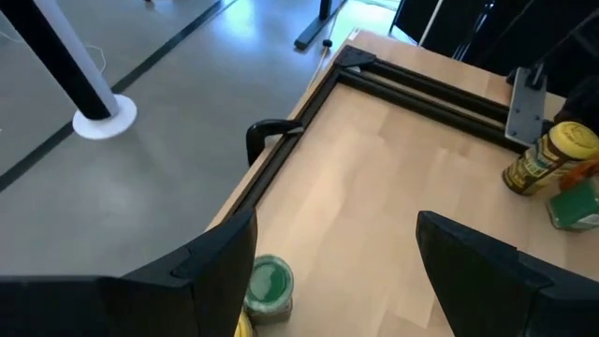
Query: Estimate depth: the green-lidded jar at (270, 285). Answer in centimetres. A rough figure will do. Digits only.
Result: 24
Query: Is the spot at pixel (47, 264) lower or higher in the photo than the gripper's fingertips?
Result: lower
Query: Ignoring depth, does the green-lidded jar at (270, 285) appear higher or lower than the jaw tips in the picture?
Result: lower
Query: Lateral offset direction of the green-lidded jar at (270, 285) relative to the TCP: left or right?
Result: left
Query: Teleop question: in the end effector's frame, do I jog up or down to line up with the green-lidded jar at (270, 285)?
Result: down
